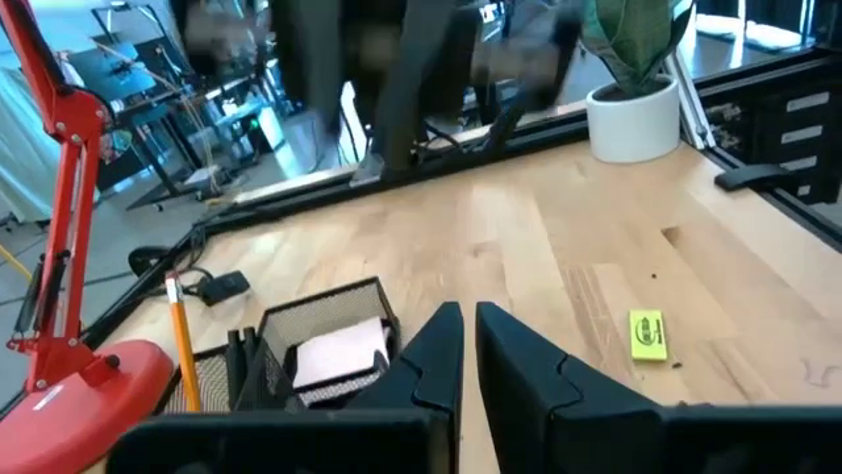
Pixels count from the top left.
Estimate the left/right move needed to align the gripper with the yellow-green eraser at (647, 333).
right: 137 millimeters
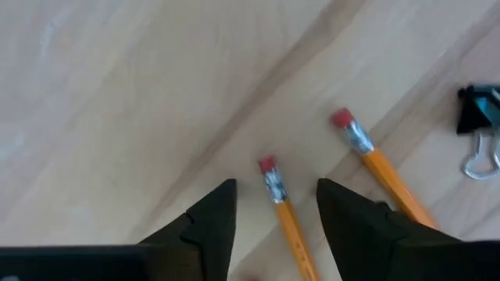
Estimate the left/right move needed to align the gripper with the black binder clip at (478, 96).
right: 83 millimeters
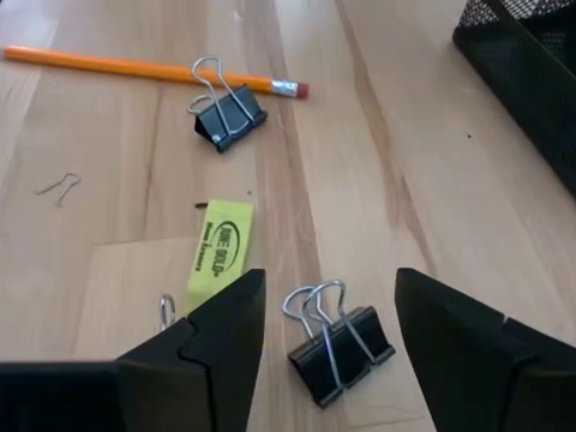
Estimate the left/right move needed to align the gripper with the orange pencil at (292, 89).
left: 11 millimeters
